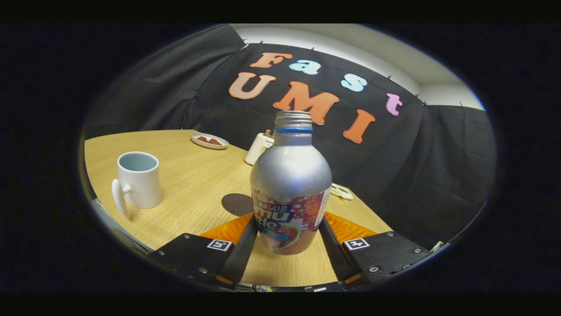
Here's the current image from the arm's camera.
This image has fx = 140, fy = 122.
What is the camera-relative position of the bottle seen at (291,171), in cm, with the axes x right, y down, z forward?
[0.4, 0.9, 9.3]
